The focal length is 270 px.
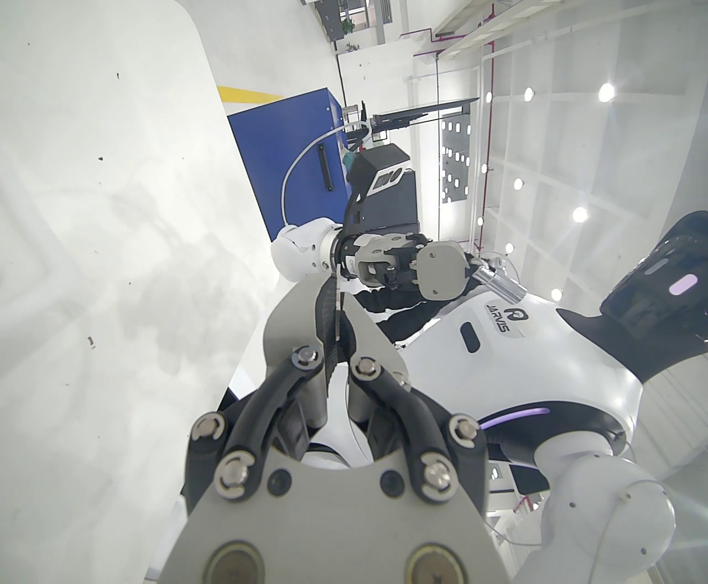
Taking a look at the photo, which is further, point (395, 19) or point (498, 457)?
point (395, 19)

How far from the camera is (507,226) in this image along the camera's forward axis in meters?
5.81

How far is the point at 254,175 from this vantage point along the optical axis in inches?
32.86

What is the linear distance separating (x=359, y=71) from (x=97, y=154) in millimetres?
7506

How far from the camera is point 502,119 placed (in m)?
5.27

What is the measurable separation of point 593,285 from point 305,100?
18.213ft

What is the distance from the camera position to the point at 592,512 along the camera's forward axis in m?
0.24

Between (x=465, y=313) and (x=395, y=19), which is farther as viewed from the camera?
(x=395, y=19)

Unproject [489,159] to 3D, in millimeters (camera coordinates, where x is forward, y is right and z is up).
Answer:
(5954, 3472, 3158)

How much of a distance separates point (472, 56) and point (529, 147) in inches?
110.52

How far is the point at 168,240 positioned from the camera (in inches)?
14.16

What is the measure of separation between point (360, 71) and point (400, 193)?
4216 mm

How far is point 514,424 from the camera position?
1.181 feet

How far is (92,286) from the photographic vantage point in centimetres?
25.0

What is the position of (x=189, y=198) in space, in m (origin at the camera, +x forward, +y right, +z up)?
(0.415, -0.239, 0.156)

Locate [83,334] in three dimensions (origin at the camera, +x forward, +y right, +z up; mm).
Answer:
(236, -240, -36)

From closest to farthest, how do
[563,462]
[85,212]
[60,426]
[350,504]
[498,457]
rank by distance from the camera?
[350,504] → [60,426] → [85,212] → [563,462] → [498,457]

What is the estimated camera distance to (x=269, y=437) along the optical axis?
6.9cm

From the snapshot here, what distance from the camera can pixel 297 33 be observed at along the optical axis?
3.73 metres

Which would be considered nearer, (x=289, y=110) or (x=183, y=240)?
(x=183, y=240)

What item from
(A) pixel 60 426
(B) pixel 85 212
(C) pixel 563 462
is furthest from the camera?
(C) pixel 563 462

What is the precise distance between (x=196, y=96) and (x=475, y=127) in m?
7.17

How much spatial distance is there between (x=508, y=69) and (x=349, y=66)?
10.906ft
